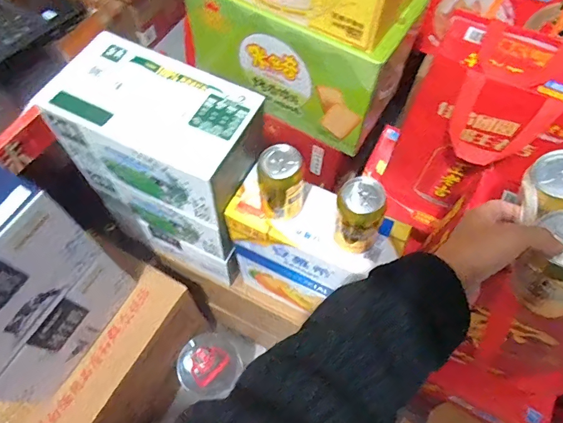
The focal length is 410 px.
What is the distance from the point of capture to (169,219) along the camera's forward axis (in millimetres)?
718

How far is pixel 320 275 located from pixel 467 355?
1.334 feet

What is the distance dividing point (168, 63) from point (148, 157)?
166 mm

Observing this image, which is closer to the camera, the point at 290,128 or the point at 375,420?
the point at 375,420

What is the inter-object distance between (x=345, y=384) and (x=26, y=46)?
741mm

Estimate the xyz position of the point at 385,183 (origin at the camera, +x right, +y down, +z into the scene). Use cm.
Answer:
(26.7, -7.2, 104.3)

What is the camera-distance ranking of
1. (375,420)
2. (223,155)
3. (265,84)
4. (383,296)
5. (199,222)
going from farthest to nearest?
(265,84)
(199,222)
(223,155)
(383,296)
(375,420)

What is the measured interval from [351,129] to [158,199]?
0.439 m

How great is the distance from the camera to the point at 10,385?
0.708 metres

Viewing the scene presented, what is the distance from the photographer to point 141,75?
59.2 centimetres

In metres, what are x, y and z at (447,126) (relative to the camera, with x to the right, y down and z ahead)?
(0.314, -0.160, 0.767)

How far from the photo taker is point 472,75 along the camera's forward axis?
677 mm

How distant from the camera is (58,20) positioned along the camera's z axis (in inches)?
28.20

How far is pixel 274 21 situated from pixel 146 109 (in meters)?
0.336

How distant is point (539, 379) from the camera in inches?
29.70

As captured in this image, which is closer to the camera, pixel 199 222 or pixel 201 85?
pixel 201 85

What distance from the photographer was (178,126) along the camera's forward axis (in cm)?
56.0

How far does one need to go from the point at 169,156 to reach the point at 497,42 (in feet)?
1.963

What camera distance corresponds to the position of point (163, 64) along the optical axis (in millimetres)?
609

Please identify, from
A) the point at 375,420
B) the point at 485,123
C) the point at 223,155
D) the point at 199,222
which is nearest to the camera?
the point at 375,420

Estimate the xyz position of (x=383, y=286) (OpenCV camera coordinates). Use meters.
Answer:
(0.075, 0.056, 0.302)

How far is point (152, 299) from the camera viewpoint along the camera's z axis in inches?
35.03

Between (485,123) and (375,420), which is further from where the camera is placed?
(485,123)
